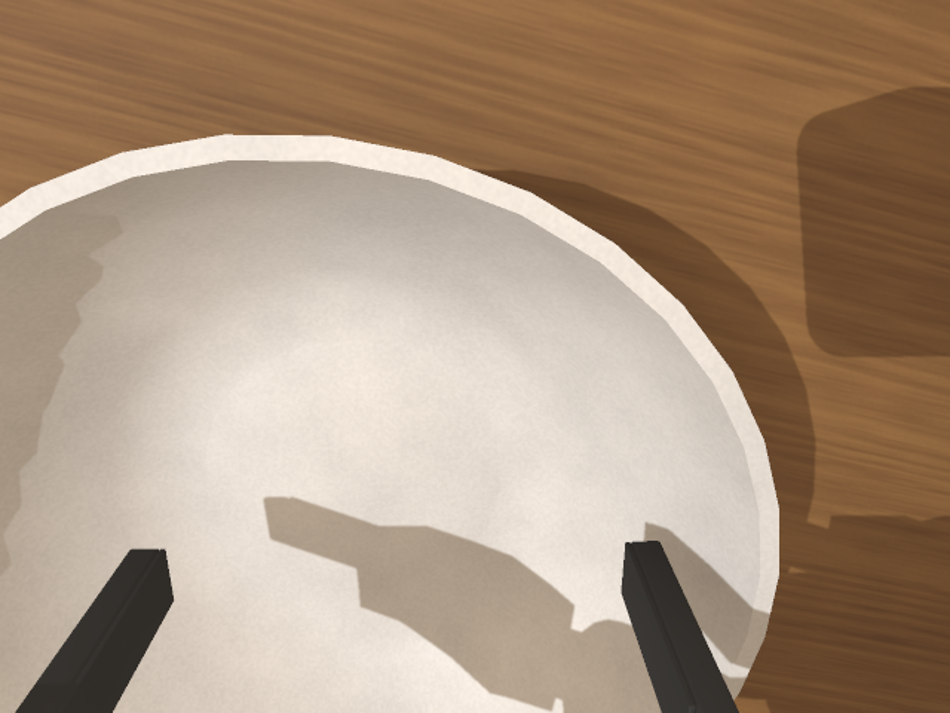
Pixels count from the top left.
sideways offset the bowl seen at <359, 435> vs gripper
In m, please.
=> Left by 0.009 meters.
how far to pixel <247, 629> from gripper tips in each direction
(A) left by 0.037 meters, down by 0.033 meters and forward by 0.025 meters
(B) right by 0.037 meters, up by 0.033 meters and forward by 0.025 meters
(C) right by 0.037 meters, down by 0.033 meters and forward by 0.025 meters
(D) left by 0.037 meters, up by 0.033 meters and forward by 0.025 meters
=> A
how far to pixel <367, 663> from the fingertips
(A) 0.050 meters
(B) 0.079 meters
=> A
